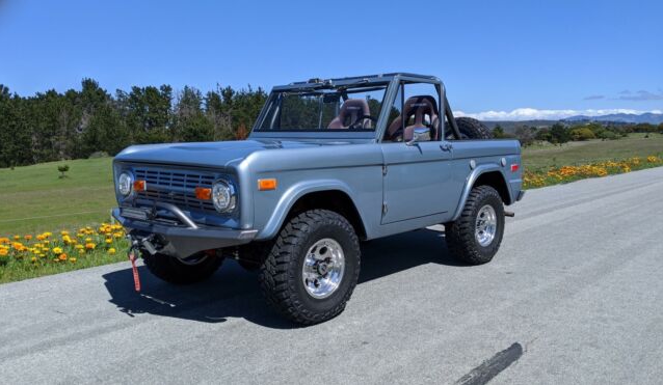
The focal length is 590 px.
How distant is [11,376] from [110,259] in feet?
10.6

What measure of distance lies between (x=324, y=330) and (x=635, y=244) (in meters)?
5.06

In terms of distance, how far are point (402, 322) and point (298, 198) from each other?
128 centimetres

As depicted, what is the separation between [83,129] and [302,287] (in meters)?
80.1

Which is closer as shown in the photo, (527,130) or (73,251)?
(73,251)

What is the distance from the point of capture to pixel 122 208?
515 centimetres

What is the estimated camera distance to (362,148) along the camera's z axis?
5.00 meters

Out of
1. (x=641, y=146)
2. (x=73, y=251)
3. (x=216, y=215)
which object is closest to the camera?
(x=216, y=215)

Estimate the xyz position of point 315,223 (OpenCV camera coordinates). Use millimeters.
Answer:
(-124, 241, 4547)

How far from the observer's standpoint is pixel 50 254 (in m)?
6.93

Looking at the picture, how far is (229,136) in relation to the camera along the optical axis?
6719 cm

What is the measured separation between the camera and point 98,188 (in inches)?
1122

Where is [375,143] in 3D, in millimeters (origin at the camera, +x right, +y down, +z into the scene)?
(395, -437, 5262)

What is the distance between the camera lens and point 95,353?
13.3ft

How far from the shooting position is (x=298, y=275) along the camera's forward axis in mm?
4464

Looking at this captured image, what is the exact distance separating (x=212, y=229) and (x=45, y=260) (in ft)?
11.5

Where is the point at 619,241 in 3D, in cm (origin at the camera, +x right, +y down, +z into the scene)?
(384, 65, 783)

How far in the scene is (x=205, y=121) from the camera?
184 feet

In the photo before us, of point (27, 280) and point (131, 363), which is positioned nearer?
point (131, 363)

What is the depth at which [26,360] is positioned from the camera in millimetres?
3925

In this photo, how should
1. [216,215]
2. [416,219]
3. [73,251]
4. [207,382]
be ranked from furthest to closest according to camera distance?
[73,251] → [416,219] → [216,215] → [207,382]

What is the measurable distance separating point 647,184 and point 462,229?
11971 millimetres

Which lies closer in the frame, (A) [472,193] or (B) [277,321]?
(B) [277,321]
